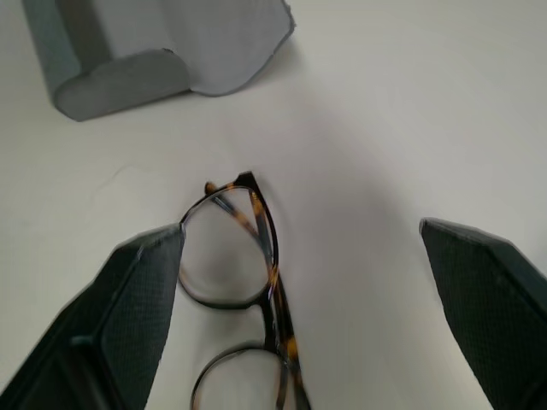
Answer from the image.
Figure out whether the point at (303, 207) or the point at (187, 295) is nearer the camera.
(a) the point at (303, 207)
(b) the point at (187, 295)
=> (b)
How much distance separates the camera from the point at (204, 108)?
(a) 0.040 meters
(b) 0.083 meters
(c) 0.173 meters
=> (c)
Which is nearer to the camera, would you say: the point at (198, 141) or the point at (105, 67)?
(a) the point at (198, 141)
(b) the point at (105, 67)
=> (b)
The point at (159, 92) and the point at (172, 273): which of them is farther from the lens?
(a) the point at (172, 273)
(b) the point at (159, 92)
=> (b)
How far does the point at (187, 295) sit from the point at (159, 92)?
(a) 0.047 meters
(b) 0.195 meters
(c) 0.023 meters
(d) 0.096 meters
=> (d)
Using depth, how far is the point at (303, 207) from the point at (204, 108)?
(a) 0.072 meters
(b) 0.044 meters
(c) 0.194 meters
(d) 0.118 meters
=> (a)
